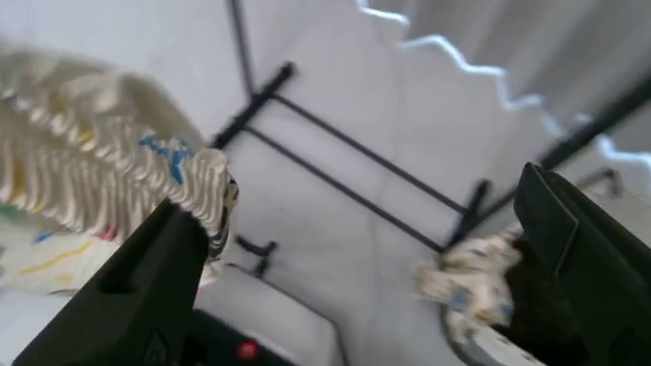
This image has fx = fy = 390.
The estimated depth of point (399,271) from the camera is 105 cm.
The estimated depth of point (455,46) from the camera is 135 cm.
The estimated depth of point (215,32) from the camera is 133 cm.
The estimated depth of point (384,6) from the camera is 139 cm.
